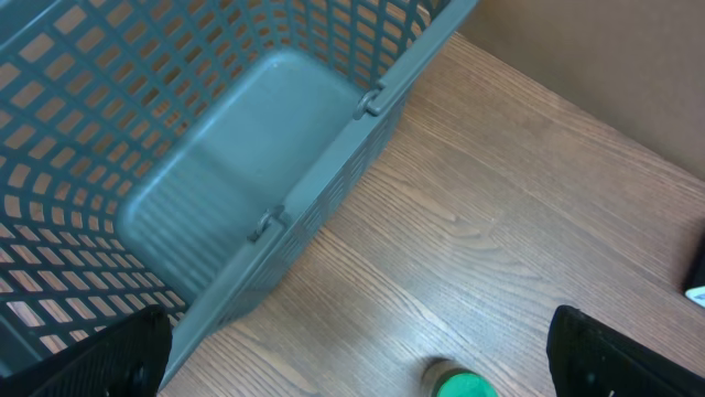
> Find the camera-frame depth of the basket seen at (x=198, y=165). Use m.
0.492
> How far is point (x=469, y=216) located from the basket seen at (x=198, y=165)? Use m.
0.380
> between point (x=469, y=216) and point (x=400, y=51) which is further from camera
point (x=469, y=216)
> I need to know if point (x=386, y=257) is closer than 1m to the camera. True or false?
true
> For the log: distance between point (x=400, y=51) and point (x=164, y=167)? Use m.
0.345
